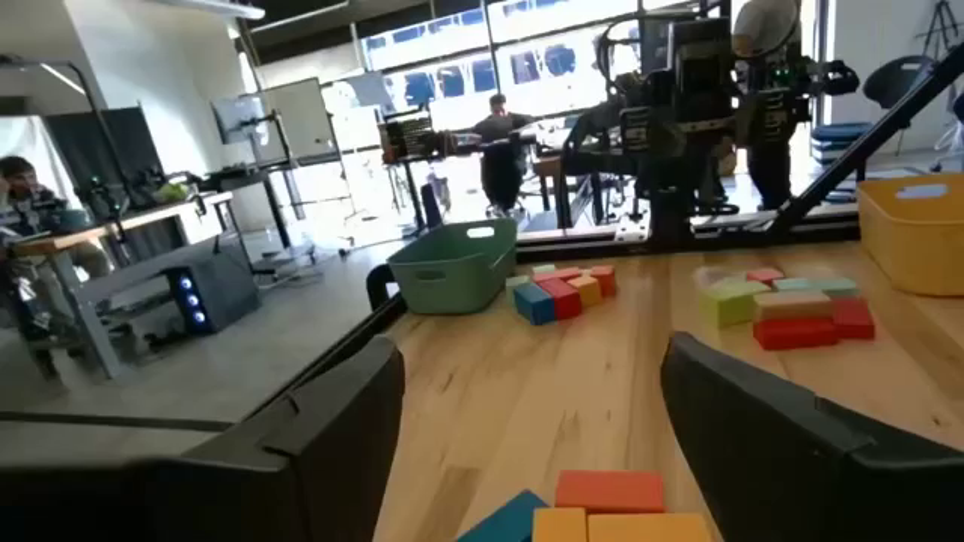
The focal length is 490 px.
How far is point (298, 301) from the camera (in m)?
3.340
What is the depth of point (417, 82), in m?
3.842
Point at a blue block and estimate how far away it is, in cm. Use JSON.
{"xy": [533, 301], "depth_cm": 56.2}
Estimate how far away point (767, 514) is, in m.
0.072
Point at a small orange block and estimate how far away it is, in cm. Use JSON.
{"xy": [607, 491], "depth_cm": 28.3}
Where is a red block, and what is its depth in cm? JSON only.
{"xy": [780, 333], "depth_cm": 41.7}
